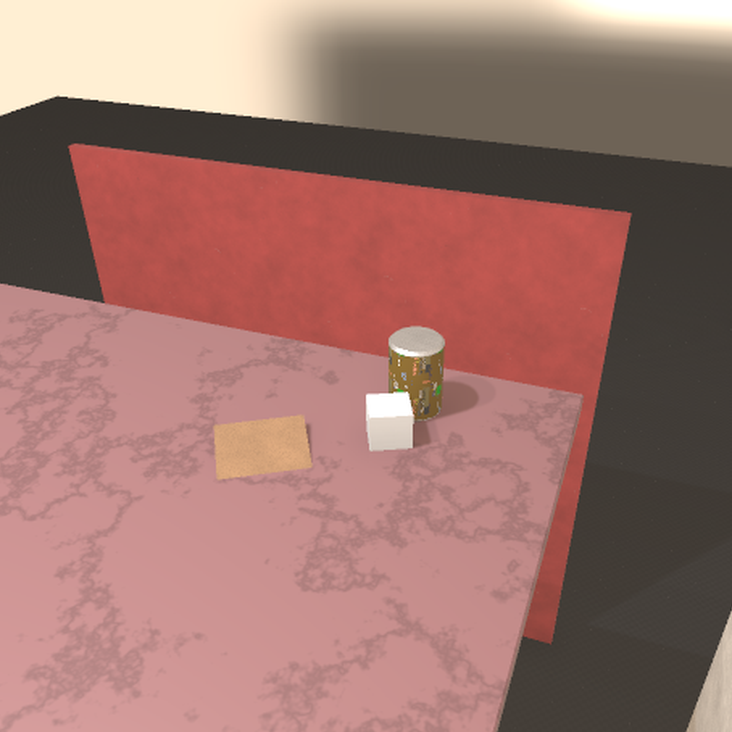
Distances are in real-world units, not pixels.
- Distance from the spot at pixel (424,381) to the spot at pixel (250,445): 238 mm
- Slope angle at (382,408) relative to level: 1°
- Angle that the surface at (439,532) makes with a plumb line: 90°
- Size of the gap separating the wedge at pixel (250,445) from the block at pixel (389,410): 76 mm
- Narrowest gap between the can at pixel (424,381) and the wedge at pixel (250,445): 118 mm
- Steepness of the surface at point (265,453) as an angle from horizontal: 11°
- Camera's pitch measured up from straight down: 58°
